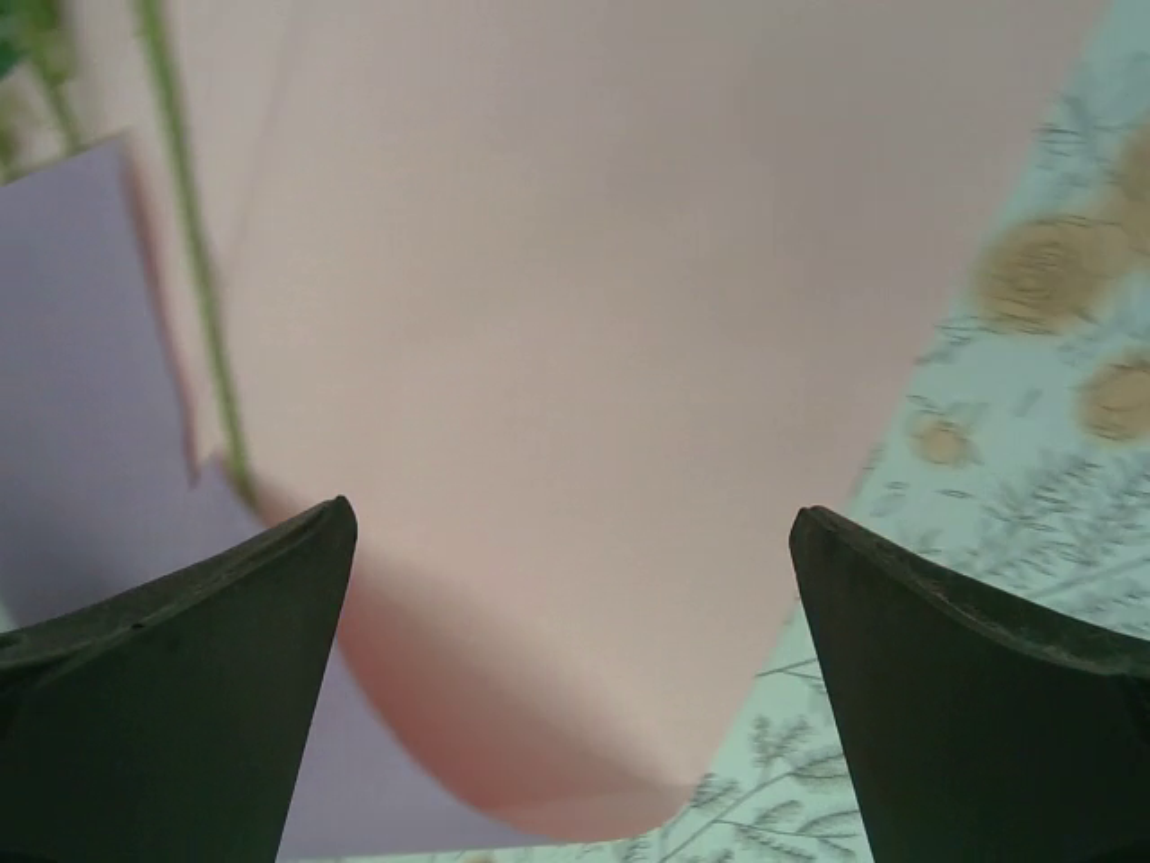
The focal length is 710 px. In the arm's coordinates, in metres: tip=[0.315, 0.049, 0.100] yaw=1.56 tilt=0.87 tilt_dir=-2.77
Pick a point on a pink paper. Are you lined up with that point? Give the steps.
Pink paper: at (593, 270)
Spot straight below the gripper: (685, 467)
Error right in the picture ≈ -0.031 m
Error up in the picture ≈ 0.065 m
Picture right, in the arm's axes = (cos(yaw), sin(yaw)) = (cos(1.56), sin(1.56)) = (0.011, 1.000)
Picture up, in the arm's axes = (-sin(yaw), cos(yaw)) = (-1.000, 0.011)
Move = error right * picture right + error up * picture up = -0.031 * (0.011, 1.000) + 0.065 * (-1.000, 0.011) = (-0.065, -0.030) m
Goal = tip + move = (0.315, 0.049) + (-0.065, -0.030) = (0.250, 0.019) m
Length of the move = sqrt((-0.065)^2 + (-0.030)^2) = 0.072 m
Lined up (within 0.02 m)? 0.072 >= 0.02, so no
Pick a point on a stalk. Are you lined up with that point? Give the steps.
Stalk: at (202, 254)
Spot straight below the gripper: (685, 467)
Error right in the picture ≈ -0.211 m
Error up in the picture ≈ 0.081 m
Picture right, in the arm's axes = (cos(yaw), sin(yaw)) = (cos(1.56), sin(1.56)) = (0.011, 1.000)
Picture up, in the arm's axes = (-sin(yaw), cos(yaw)) = (-1.000, 0.011)
Move = error right * picture right + error up * picture up = -0.211 * (0.011, 1.000) + 0.081 * (-1.000, 0.011) = (-0.083, -0.210) m
Goal = tip + move = (0.315, 0.049) + (-0.083, -0.210) = (0.232, -0.161) m
Length of the move = sqrt((-0.083)^2 + (-0.210)^2) = 0.226 m
Lined up (within 0.02 m)? 0.226 >= 0.02, so no
